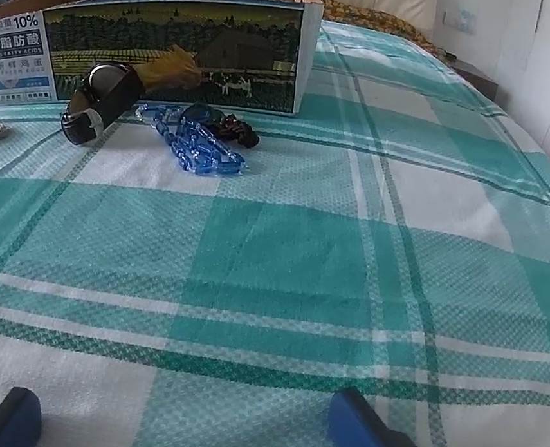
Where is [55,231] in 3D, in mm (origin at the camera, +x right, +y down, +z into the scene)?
(-97, 2, 157)

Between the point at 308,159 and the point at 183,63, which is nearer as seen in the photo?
the point at 308,159

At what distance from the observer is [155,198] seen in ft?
0.607

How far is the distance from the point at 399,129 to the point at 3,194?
0.927ft

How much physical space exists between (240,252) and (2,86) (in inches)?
10.15

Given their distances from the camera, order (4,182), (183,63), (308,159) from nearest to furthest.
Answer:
(4,182) → (308,159) → (183,63)

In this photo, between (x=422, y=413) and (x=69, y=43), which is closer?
(x=422, y=413)

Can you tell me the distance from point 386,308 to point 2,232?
0.565ft

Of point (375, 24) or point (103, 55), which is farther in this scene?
point (375, 24)

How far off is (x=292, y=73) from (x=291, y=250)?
0.150 meters

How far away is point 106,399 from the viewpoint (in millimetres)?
103

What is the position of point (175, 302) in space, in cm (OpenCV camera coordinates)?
(-3.6, 2.8, 13.8)

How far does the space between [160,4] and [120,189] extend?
136mm

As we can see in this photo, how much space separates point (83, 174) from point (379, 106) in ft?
0.845

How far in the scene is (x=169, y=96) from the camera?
273 millimetres

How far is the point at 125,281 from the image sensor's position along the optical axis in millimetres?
140

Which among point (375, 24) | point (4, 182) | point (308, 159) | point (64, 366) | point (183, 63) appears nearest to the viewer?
point (64, 366)

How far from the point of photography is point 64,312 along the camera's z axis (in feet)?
0.408

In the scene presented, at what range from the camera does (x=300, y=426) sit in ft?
0.355

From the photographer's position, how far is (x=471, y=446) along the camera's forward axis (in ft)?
0.359

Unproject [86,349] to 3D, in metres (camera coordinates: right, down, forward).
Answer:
(-0.061, 0.041, 0.114)

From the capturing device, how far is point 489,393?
0.418 ft

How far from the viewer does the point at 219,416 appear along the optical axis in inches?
4.20
